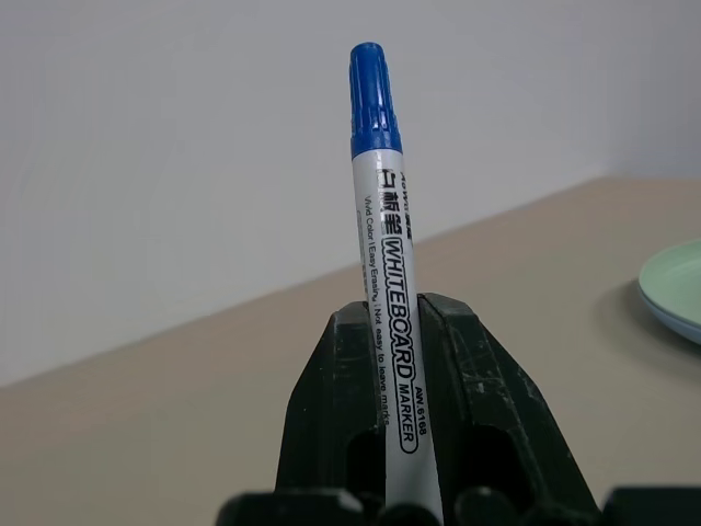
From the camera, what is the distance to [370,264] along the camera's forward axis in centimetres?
9.6

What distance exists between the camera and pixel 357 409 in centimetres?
6.3

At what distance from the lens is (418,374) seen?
0.295ft

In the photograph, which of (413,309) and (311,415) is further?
(413,309)

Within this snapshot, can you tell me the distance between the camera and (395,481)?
84mm

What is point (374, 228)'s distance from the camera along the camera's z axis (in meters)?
0.097

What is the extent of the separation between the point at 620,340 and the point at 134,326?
547mm

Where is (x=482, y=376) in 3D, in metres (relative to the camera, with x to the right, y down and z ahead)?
(0.021, 0.017, 0.067)

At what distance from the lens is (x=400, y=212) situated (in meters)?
0.098

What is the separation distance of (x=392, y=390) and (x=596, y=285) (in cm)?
42.1

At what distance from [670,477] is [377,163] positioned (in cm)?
25.4

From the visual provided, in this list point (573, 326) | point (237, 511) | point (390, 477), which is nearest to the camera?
point (237, 511)

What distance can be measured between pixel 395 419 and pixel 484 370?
0.087 feet

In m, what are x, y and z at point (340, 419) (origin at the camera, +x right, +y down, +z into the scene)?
(-0.001, 0.022, 0.062)

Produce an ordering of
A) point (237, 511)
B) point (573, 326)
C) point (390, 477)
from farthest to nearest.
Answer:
point (573, 326), point (390, 477), point (237, 511)

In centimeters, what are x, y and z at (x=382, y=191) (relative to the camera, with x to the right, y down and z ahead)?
(0.7, -1.7, 9.8)

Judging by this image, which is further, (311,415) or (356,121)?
(356,121)

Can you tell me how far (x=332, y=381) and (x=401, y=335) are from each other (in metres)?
0.028

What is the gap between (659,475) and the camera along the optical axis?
23.3 centimetres

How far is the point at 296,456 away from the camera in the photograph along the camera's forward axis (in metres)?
0.060

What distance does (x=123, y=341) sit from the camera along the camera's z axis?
1.851ft

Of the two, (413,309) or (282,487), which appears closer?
(282,487)

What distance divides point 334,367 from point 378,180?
4.7cm
